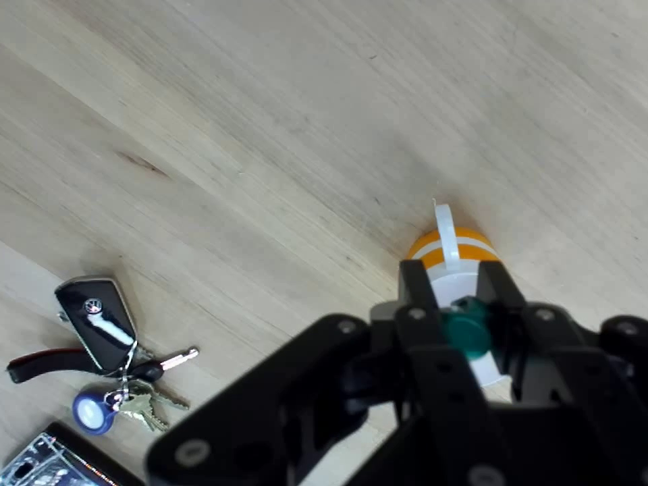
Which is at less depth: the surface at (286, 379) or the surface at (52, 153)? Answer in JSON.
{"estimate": "surface at (286, 379)"}
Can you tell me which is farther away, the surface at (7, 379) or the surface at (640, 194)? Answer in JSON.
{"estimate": "surface at (7, 379)"}
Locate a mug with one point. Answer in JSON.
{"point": [455, 251]}
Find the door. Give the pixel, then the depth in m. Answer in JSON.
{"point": null, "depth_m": null}
